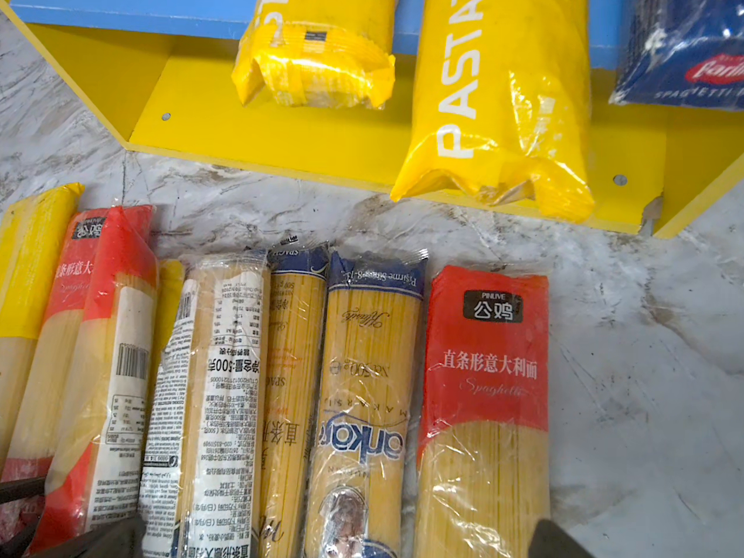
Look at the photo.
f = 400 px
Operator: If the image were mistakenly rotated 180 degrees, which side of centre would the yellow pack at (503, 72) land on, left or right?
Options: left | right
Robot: left
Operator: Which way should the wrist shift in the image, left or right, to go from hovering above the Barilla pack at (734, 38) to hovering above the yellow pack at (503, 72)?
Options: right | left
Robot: left
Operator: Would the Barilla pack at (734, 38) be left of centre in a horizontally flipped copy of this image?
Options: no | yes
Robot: yes
